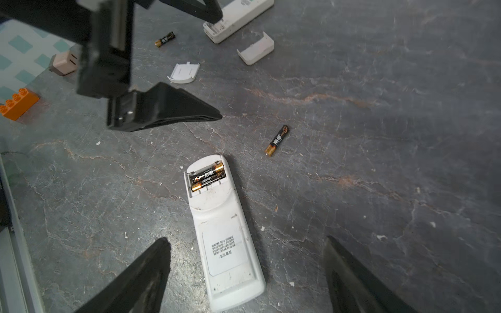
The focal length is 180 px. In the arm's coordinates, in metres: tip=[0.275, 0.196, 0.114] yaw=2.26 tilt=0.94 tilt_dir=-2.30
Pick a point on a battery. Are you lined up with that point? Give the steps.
Battery: at (272, 147)
Where the gripper would land, going straight down: (264, 246)
Gap right in the picture ~ 0.016 m
Gap up in the picture ~ 0.102 m
Picture right, in the arm's axes = (cos(yaw), sin(yaw)) = (cos(2.26), sin(2.26)) = (-0.636, 0.772)
Picture up, in the arm's axes = (-sin(yaw), cos(yaw)) = (-0.772, -0.636)
Move = gap right * picture right + gap up * picture up = 0.016 * (-0.636, 0.772) + 0.102 * (-0.772, -0.636) = (-0.089, -0.053) m
Target = tip + move = (0.275, 0.196) + (-0.089, -0.053) = (0.186, 0.143) m
Length of the move = sqrt((-0.089)**2 + (-0.053)**2) = 0.104 m
Lined up (within 0.02 m)? 0.104 >= 0.02, so no
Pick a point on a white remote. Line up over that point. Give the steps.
White remote: at (235, 283)
Where the gripper would land, going straight down: (264, 246)
Gap right in the picture ~ -0.028 m
Gap up in the picture ~ -0.029 m
Picture right, in the arm's axes = (cos(yaw), sin(yaw)) = (cos(2.26), sin(2.26)) = (-0.636, 0.772)
Picture up, in the arm's axes = (-sin(yaw), cos(yaw)) = (-0.772, -0.636)
Move = gap right * picture right + gap up * picture up = -0.028 * (-0.636, 0.772) + (-0.029) * (-0.772, -0.636) = (0.040, -0.003) m
Target = tip + move = (0.275, 0.196) + (0.040, -0.003) = (0.315, 0.193) m
Length of the move = sqrt(0.040**2 + (-0.003)**2) = 0.040 m
Lined up to begin with (within 0.02 m)? 0.040 >= 0.02, so no
